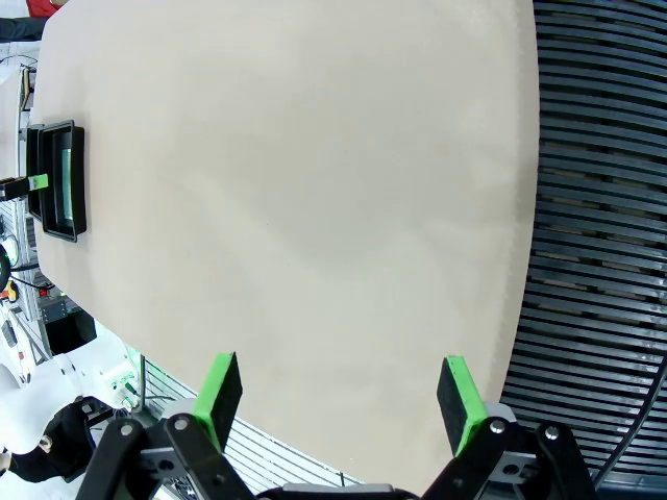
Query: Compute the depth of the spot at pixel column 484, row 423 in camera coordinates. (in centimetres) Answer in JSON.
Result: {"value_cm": 8.9}
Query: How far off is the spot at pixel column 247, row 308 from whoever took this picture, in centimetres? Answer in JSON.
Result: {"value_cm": 35.1}
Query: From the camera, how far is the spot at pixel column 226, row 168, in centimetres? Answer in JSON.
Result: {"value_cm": 32.7}
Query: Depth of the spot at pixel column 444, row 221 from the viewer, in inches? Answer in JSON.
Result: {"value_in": 9.6}
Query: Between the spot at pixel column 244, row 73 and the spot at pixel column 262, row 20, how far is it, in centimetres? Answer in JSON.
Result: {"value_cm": 5.1}
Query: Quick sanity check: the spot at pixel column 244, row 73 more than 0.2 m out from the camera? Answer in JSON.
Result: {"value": true}
